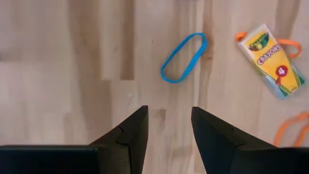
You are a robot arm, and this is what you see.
(1) For the yellow crayon box seen at <273, 61>, what's the left/right correction for the gripper?
A: 5.4 inches left
B: 5.4 inches right
Solution: B
(2) From the tips of the fingers, how far forward along the approach axis is the yellow crayon box seen at <273, 61>?
A: 3.8 inches
B: 7.2 inches
Solution: A
